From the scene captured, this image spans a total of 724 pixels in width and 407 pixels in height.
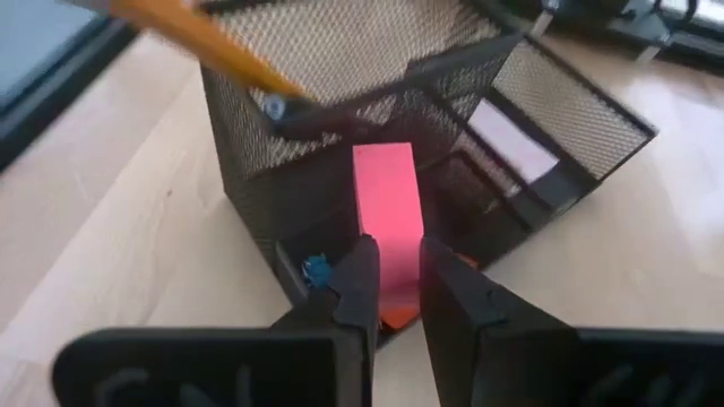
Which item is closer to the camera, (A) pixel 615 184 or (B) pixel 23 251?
(B) pixel 23 251

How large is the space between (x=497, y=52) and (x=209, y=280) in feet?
0.486

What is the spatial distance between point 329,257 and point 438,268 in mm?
93

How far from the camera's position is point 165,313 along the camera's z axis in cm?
15.1

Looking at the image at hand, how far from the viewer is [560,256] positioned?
206 millimetres

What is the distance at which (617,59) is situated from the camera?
1.142 feet

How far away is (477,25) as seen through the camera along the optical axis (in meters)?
0.140

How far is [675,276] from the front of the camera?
213 mm

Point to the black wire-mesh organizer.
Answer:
[373, 68]

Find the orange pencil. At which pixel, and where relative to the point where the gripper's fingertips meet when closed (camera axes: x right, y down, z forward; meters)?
(194,42), offset (-0.043, -0.050, -0.039)

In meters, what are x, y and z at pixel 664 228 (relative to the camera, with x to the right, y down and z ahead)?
(0.196, 0.017, 0.234)

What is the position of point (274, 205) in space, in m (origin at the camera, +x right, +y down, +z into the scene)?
(-0.031, 0.001, 0.133)

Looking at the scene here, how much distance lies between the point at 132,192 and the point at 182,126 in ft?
0.162

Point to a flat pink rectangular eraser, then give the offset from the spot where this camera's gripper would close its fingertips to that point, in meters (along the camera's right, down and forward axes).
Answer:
[388,215], offset (-0.002, -0.015, 0.000)

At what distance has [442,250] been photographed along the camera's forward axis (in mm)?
96

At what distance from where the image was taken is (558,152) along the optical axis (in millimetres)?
239

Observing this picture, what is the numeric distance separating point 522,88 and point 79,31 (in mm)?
291

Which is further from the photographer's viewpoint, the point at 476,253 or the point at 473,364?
the point at 476,253

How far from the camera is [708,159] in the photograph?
0.285 m
